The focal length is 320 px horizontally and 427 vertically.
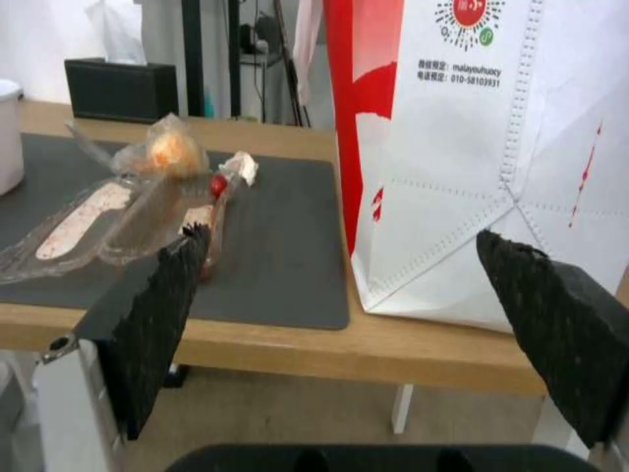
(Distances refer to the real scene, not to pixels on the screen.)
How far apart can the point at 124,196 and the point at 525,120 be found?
0.443 metres

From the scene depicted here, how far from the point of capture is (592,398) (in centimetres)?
7.7

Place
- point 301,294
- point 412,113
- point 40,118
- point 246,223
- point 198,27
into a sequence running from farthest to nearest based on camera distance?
point 198,27
point 40,118
point 246,223
point 301,294
point 412,113

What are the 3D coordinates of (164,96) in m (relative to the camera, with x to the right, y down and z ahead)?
(-0.375, -0.259, 0.786)

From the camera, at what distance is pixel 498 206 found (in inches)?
9.66

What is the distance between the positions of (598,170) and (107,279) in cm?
41.5

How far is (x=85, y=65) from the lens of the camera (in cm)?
71.4

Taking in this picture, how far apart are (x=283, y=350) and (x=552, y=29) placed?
268 mm

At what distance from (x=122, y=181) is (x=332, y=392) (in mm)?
995

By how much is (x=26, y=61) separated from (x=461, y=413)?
1603mm

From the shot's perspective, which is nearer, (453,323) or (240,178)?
(453,323)

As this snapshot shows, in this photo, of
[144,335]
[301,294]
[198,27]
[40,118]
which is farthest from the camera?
[198,27]

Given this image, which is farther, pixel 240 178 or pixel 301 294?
pixel 240 178

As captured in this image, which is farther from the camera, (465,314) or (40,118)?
(40,118)

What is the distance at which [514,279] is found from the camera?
10.3 centimetres

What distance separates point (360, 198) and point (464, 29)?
126 millimetres

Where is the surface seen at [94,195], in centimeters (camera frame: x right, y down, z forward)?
(-28.3, -3.9, 40.4)

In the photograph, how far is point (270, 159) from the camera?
59.0 centimetres

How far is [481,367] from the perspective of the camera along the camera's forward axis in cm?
26.4

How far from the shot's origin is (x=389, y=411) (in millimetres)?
1195

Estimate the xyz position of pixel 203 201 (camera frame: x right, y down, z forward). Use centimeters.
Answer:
(-15.3, -3.4, 43.5)

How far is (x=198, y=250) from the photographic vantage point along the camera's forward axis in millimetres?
116

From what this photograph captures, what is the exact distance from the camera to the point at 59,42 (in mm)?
791
